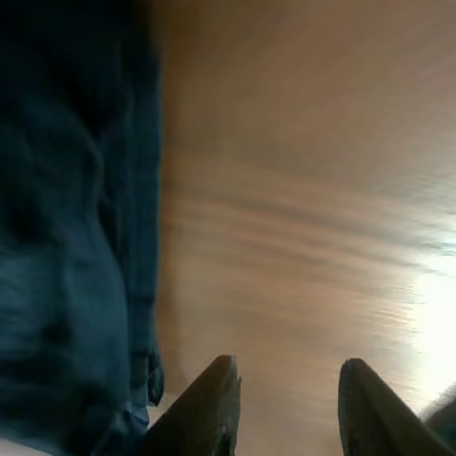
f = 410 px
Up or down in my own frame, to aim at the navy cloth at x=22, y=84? up
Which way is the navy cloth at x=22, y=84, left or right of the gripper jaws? left
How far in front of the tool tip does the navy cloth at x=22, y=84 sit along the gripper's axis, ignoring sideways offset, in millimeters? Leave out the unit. 90
